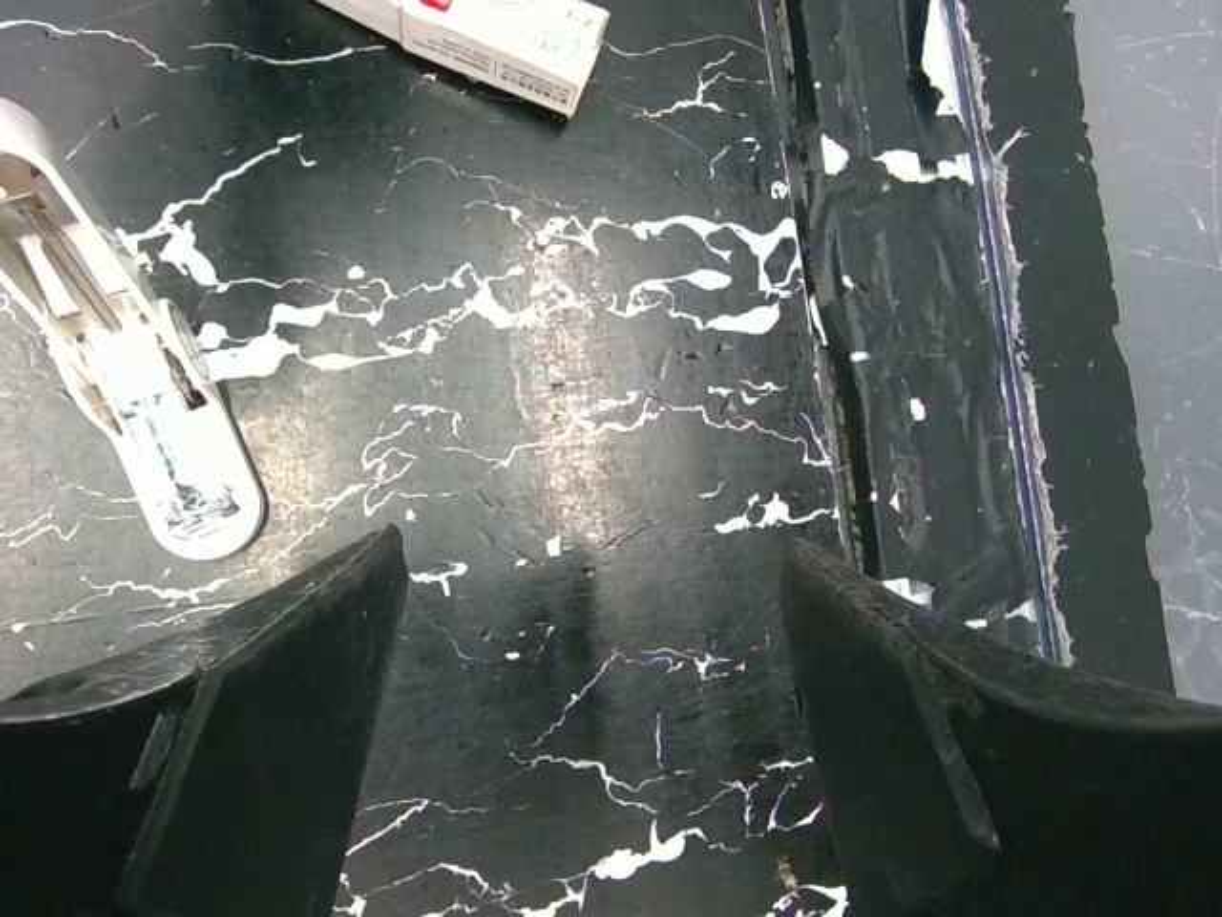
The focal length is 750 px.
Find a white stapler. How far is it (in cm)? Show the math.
Location: (115, 363)
Endpoints: (56, 363), (163, 298)
Span in the image = √((163 − 56)² + (363 − 298)²) = 125 px
Real span ≈ 2.8 cm
Depth = focal length × real span ÷ span in the image = 750 × 2.8 ÷ 125 = 16.8 cm
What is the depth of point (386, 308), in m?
0.219
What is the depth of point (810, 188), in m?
0.260
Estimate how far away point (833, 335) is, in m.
0.256
